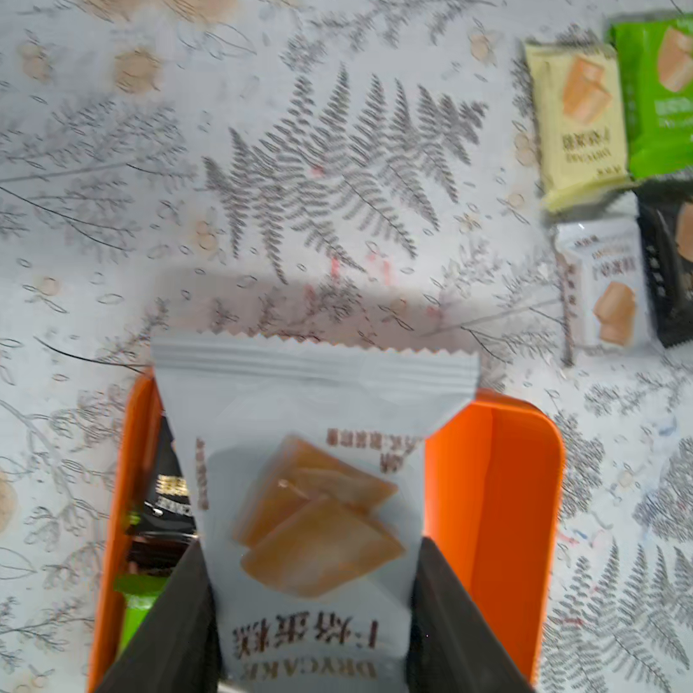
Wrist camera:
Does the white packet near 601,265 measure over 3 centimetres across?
yes
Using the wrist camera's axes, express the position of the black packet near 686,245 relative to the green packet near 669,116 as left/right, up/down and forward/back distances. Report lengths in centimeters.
1.4 centimetres right, 6.6 centimetres down and 0.6 centimetres forward
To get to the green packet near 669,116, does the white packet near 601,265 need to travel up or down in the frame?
up
